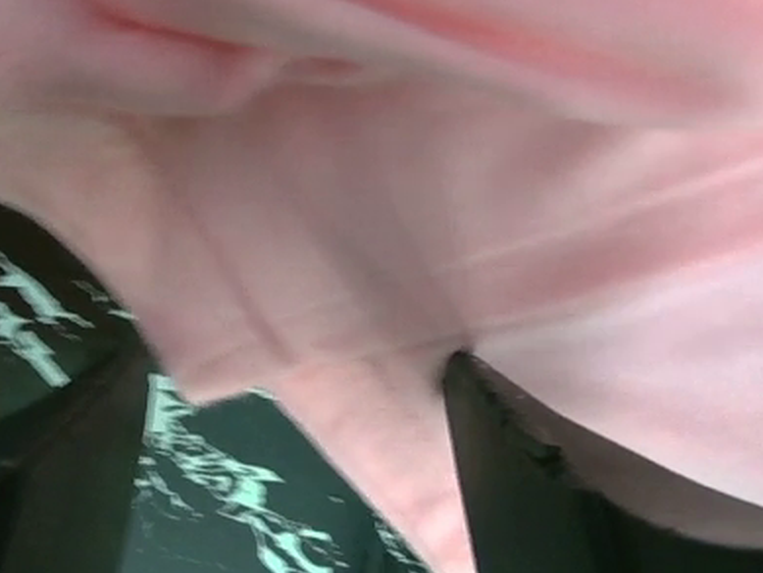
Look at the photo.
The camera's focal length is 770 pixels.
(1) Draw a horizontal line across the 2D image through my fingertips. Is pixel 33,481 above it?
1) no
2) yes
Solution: 1
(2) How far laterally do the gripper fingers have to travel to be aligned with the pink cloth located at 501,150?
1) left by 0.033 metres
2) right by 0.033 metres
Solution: 2
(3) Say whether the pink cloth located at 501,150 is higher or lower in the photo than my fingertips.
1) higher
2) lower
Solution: 1
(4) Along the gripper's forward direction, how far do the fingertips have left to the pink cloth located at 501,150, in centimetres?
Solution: 1.2 centimetres
